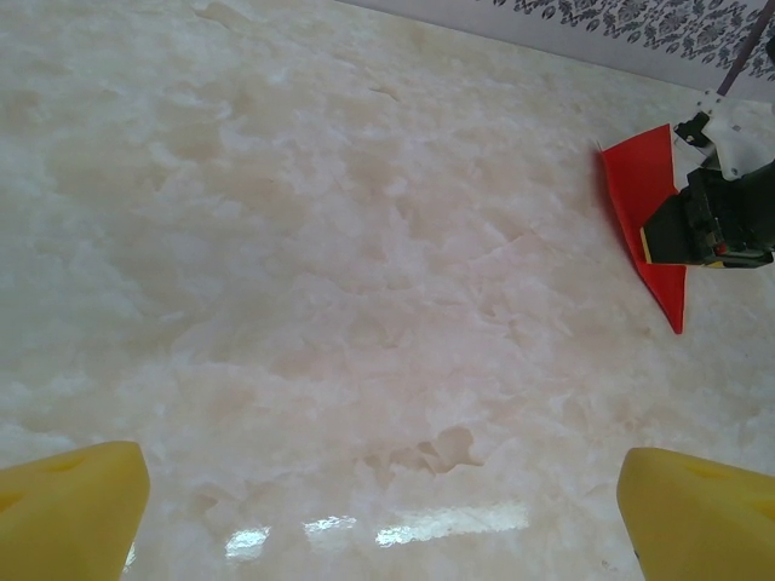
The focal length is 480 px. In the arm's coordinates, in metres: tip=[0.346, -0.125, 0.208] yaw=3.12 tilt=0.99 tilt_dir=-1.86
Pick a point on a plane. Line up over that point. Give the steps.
Plane: pixel (642, 200)
Spot straight below the gripper: (249, 515)
Error right in the image: about 0.304 m
Error up in the image: about 0.260 m
Image right, in the arm's axes = (cos(yaw), sin(yaw)) = (cos(3.12), sin(3.12)) = (-1.000, 0.022)
Image up, in the arm's axes = (-sin(yaw), cos(yaw)) = (-0.022, -1.000)
Move = error right * image right + error up * image up = 0.304 * (-1.000, 0.022) + 0.260 * (-0.022, -1.000) = (-0.310, -0.253) m
New position = tip + move = (0.346, -0.125) + (-0.310, -0.253) = (0.036, -0.378) m
Length of the move = sqrt((-0.310)^2 + (-0.253)^2) = 0.400 m
Lined up already (within 0.02 m)? 0.400 >= 0.02, so no
